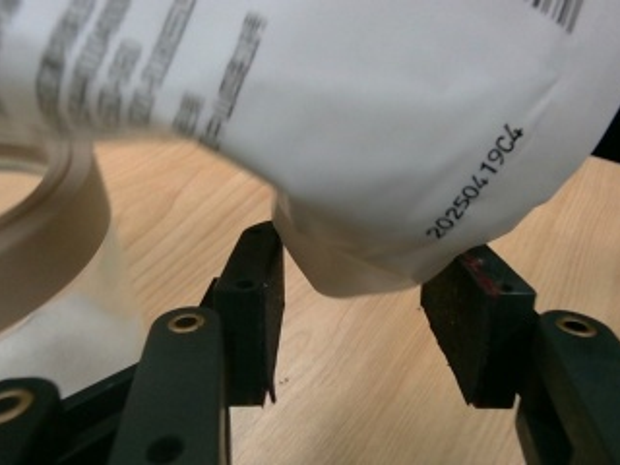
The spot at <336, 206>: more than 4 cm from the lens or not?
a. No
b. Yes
b. Yes
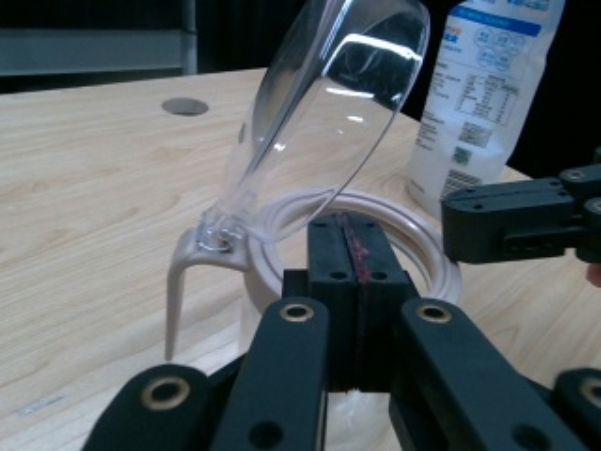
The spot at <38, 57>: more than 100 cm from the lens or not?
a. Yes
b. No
a. Yes
